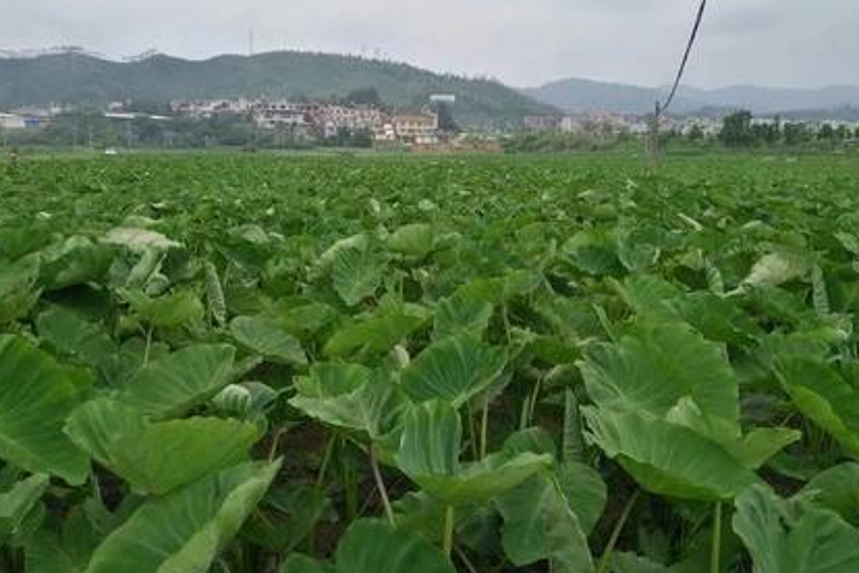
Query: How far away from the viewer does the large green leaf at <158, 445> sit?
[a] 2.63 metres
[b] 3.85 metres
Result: [a]
